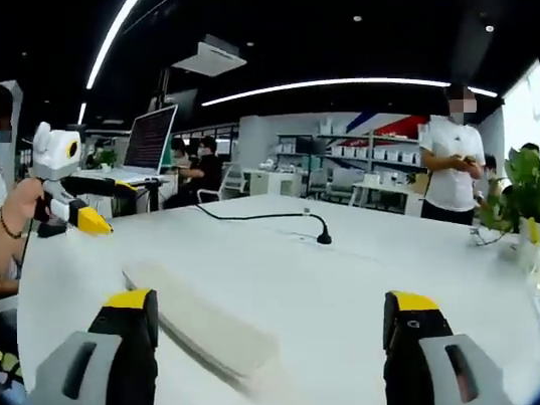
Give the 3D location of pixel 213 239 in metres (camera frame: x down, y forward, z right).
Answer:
(0.087, 0.480, -0.132)

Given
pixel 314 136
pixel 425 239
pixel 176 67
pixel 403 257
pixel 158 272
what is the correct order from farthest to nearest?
pixel 314 136, pixel 176 67, pixel 425 239, pixel 403 257, pixel 158 272

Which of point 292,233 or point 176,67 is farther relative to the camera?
point 176,67

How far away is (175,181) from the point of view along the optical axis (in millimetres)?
1996

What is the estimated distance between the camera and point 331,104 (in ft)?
15.40

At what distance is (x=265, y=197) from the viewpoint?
1117 mm

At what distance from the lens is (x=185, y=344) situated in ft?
0.55

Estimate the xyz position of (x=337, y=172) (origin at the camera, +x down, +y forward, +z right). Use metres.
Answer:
(-0.641, 4.335, 1.434)

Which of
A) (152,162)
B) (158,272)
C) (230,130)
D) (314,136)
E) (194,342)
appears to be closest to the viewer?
(194,342)

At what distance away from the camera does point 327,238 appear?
1.605 feet

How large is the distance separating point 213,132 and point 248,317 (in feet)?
20.26

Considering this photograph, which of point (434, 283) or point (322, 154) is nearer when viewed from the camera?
point (434, 283)

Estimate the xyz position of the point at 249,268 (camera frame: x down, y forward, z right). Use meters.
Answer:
(0.116, 0.356, -0.035)

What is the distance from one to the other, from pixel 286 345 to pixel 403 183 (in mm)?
3052

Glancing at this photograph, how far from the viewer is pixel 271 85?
3816 millimetres

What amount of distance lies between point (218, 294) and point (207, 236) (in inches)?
9.59

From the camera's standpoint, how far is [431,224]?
2.382 ft

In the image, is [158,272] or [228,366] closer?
[228,366]

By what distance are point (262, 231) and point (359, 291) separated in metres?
0.33

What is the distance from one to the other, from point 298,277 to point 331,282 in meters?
0.06

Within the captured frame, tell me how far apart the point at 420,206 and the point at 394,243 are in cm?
218.3

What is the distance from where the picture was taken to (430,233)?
59.4 centimetres

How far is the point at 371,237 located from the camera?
0.56 metres
